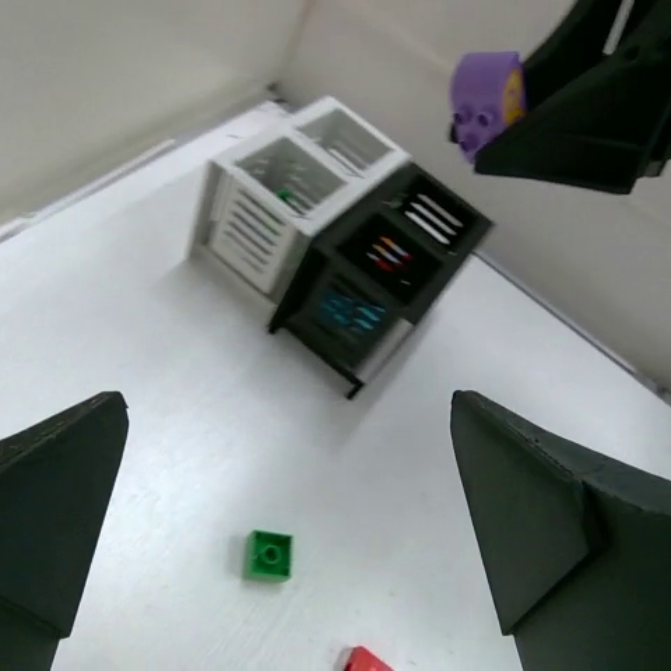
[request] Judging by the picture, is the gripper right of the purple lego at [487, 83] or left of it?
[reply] left
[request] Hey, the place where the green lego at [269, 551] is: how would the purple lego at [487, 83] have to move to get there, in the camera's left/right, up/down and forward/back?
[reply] left by 0.117 meters; down by 0.285 meters; forward by 0.147 meters
